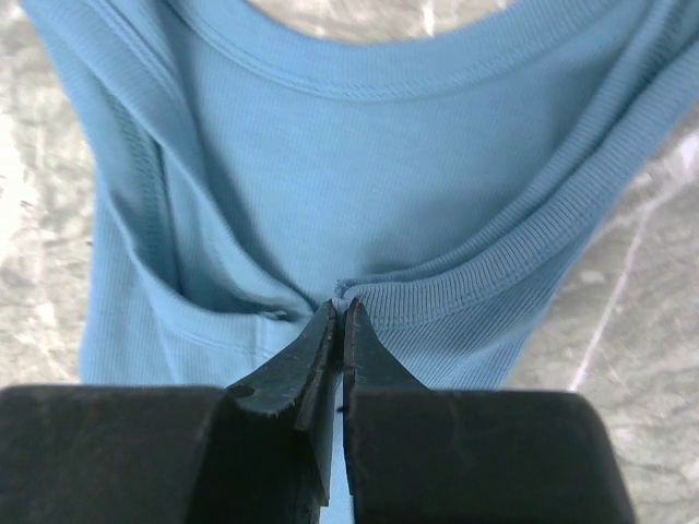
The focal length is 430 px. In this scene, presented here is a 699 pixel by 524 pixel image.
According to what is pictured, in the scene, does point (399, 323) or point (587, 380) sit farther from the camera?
point (587, 380)

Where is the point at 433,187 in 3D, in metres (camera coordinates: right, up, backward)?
(0.028, 0.027, -0.163)

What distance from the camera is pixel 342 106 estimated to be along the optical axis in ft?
0.519

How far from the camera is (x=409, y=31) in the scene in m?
0.150

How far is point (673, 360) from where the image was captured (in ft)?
0.581

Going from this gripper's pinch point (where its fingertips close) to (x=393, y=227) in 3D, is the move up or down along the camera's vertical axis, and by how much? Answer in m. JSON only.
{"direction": "up", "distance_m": 0.031}

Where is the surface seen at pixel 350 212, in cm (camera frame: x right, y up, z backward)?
(-0.3, 1.8, -16.7)

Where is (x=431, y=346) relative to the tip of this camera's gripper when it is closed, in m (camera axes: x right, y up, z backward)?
(0.031, -0.012, -0.002)

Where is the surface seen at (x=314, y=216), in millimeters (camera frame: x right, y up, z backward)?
(-17, 17, -169)

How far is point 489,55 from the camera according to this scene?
0.148 m

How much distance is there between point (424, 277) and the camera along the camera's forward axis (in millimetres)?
157

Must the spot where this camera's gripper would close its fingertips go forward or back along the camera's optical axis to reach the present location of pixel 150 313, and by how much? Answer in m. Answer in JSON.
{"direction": "forward", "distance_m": 0.024}

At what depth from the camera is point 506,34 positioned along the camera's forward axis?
0.146 meters

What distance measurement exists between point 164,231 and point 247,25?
8.2cm

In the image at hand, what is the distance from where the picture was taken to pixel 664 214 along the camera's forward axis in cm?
16.1

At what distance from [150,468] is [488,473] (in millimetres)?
24

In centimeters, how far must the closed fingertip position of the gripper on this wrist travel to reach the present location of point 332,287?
2.6

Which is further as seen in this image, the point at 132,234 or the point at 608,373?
the point at 608,373

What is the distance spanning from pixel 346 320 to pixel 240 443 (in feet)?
0.281

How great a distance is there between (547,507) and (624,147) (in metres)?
0.147

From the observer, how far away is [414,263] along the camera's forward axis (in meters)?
0.169

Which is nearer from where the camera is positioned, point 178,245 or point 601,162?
point 601,162

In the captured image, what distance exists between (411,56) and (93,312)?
0.159m

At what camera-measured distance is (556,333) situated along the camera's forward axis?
17.7 centimetres

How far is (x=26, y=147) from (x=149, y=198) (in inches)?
2.39
